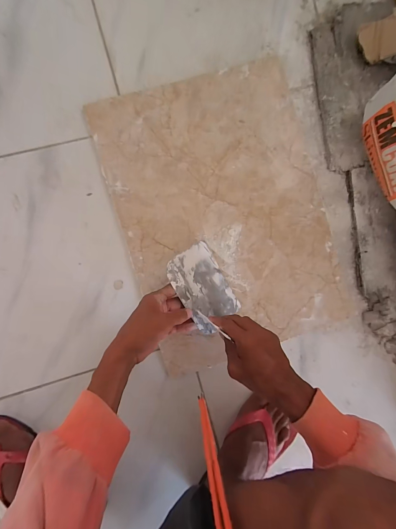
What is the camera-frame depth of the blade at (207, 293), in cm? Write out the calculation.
Edges: (175, 256), (219, 331)
Physical size across the line of sight ≈ 14.8 cm
Size in the image = √((219 - 175)² + (331 - 256)²) = 87 px
Focal length ≈ 260 px
Depth = focal length · physical size / size in the image = 260 · 14.8 / 87 = 44.2 cm
